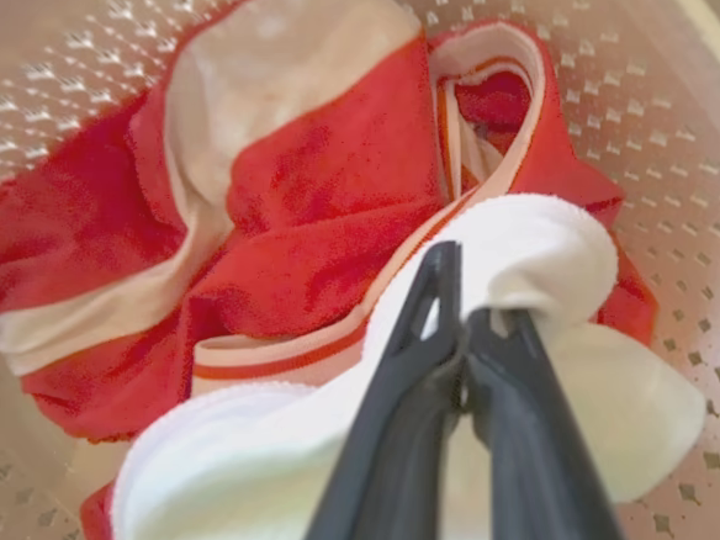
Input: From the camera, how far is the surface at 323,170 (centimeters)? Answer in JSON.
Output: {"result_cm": 19.3}
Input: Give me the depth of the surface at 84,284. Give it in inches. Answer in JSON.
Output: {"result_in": 8.4}
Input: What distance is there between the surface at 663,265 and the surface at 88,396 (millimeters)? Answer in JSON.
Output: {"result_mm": 200}
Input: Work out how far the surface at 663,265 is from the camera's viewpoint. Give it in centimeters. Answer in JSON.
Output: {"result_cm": 19.9}
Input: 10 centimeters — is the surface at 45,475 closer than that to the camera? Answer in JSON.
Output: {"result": false}
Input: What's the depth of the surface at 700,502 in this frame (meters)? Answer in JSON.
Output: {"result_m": 0.181}
